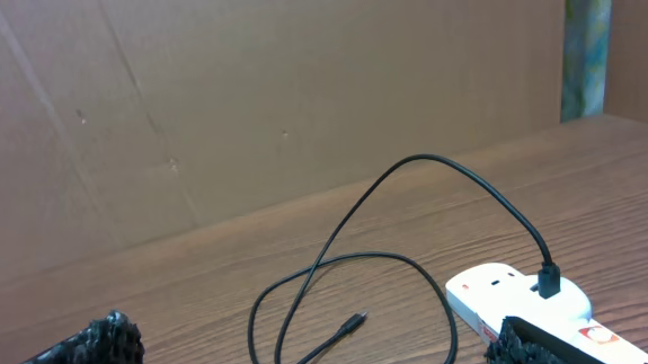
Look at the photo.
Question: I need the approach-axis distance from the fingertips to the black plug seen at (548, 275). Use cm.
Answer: 14.2

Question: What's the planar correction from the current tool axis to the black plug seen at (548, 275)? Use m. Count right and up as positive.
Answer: +0.160, -0.083

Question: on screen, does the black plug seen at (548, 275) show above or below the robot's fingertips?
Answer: above

